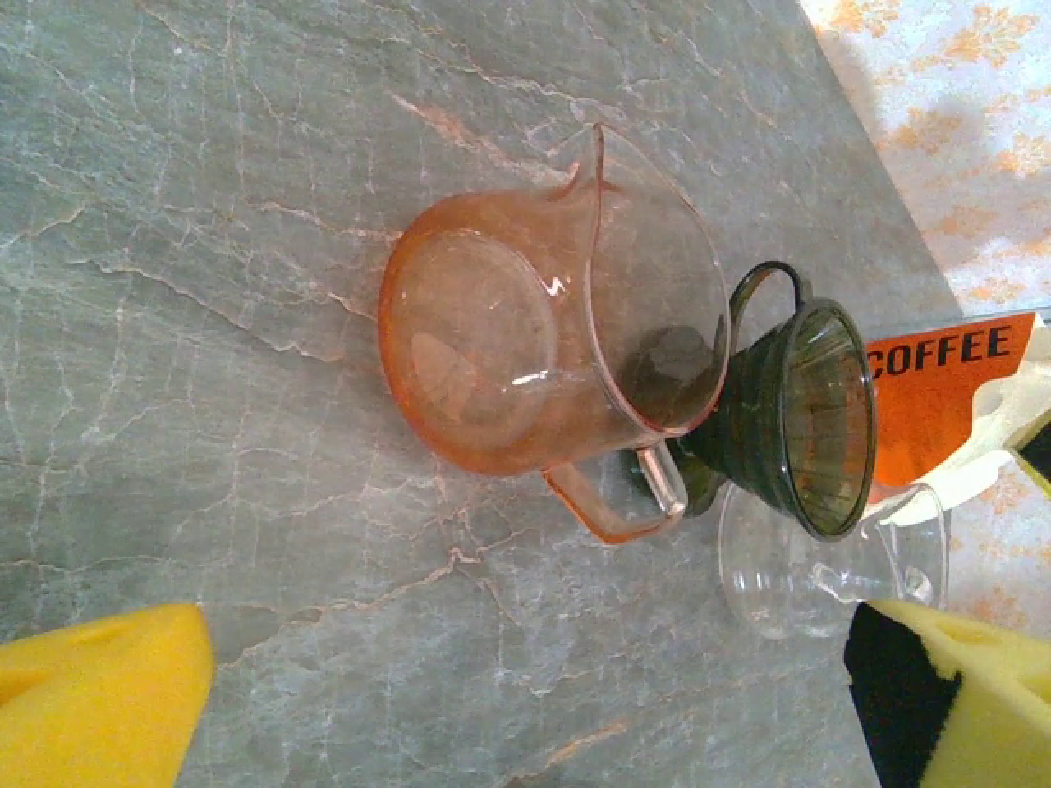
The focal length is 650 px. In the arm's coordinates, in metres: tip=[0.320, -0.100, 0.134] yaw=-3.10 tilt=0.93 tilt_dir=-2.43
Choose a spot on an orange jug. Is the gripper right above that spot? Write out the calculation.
Orange jug: pixel (526, 345)
Where the gripper would land: (211, 545)
Gap right in the image ≈ 0.093 m
Gap up in the image ≈ 0.061 m
Image right, in the arm's axes = (cos(yaw), sin(yaw)) = (cos(-3.10), sin(-3.10)) = (-0.999, -0.042)
Image up, in the arm's axes = (-sin(yaw), cos(yaw)) = (0.042, -0.999)
Move = gap right * image right + gap up * image up = 0.093 * (-0.999, -0.042) + 0.061 * (0.042, -0.999) = (-0.090, -0.065) m
Goal = tip + move = (0.320, -0.100) + (-0.090, -0.065) = (0.230, -0.165) m
Length of the move = sqrt((-0.090)^2 + (-0.065)^2) = 0.111 m
Lined up (within 0.02 m)? 0.111 >= 0.02, so no
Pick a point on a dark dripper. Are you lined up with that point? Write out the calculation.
Dark dripper: pixel (813, 419)
Where the gripper would land: (211, 545)
Gap right in the image ≈ 0.262 m
Gap up in the image ≈ 0.036 m
Image right, in the arm's axes = (cos(yaw), sin(yaw)) = (cos(-3.10), sin(-3.10)) = (-0.999, -0.042)
Image up, in the arm's axes = (-sin(yaw), cos(yaw)) = (0.042, -0.999)
Move = gap right * image right + gap up * image up = 0.262 * (-0.999, -0.042) + 0.036 * (0.042, -0.999) = (-0.260, -0.047) m
Goal = tip + move = (0.320, -0.100) + (-0.260, -0.047) = (0.060, -0.147) m
Length of the move = sqrt((-0.260)^2 + (-0.047)^2) = 0.264 m
Lined up (within 0.02 m)? 0.264 >= 0.02, so no
